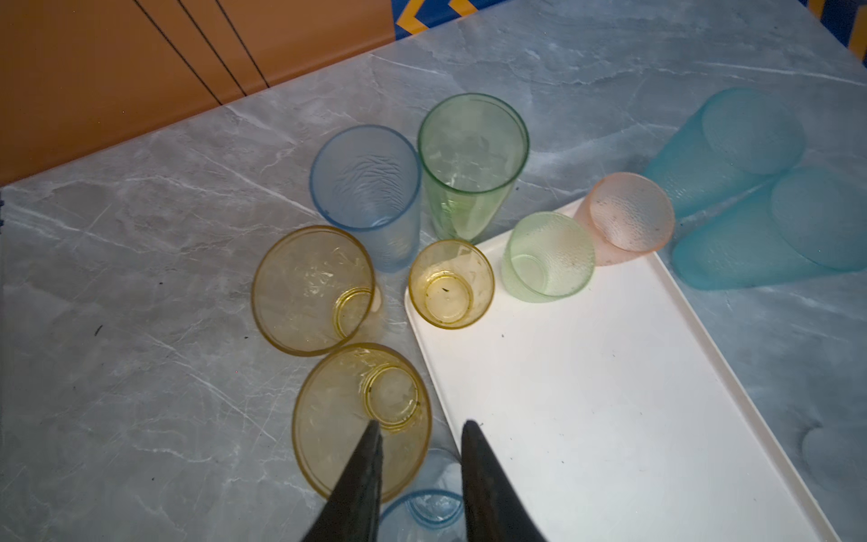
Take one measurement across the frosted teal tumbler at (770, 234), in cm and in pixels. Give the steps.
True size ≈ 7.5 cm
Edges: (763, 187), (778, 282)
Apparent size = sqrt((778 - 763)^2 + (282 - 187)^2) = 96 px
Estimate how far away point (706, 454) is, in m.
0.284
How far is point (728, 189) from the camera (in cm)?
26.2
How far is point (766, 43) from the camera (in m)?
0.410
